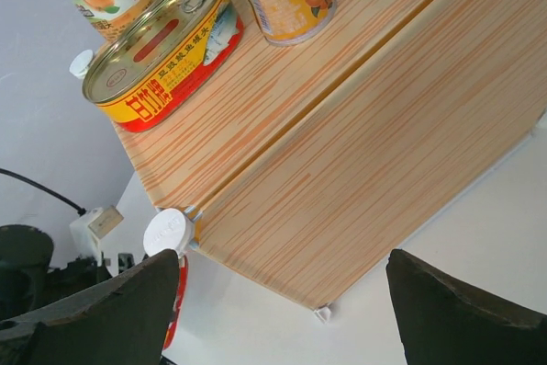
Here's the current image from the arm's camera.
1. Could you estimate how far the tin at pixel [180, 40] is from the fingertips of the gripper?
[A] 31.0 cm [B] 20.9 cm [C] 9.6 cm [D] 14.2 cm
[B]
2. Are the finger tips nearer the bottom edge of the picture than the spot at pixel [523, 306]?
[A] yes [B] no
[B]
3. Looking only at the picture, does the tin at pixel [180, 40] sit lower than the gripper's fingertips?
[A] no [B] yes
[A]
